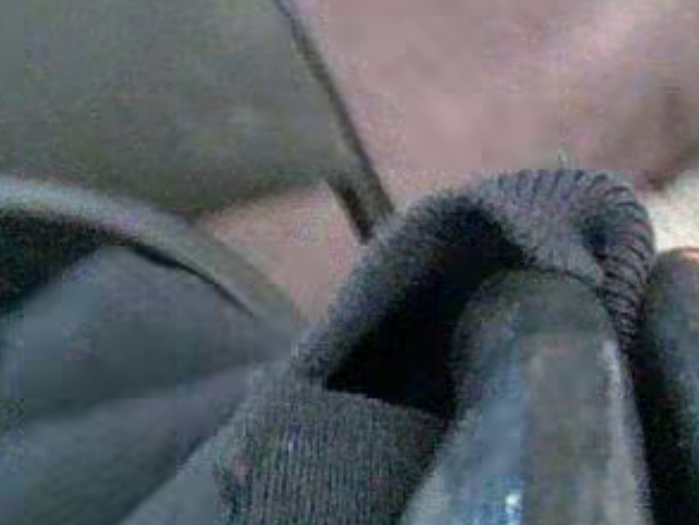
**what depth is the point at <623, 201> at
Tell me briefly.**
The point at <623, 201> lies at roughly 9.3 cm from the camera.

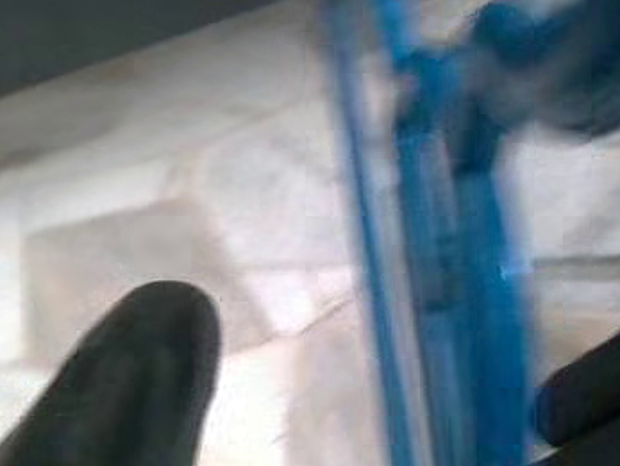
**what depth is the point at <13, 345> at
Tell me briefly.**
The point at <13, 345> lies at roughly 93.6 cm from the camera.

